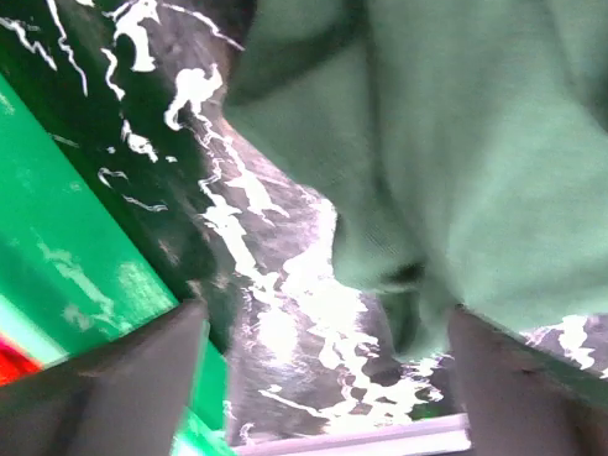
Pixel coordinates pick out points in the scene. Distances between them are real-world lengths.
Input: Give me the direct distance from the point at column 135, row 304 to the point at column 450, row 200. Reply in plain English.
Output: The straight-line distance between the point at column 135, row 304 and the point at column 450, row 200 is 0.102 m.
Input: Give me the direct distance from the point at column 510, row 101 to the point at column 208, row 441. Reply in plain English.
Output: The straight-line distance between the point at column 510, row 101 and the point at column 208, row 441 is 0.139 m.
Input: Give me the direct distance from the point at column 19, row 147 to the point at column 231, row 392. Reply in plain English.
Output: The straight-line distance between the point at column 19, row 147 and the point at column 231, row 392 is 0.169 m.
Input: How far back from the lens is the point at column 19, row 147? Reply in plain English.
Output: The z-distance from the camera to the point at column 19, row 147 is 0.125 m.
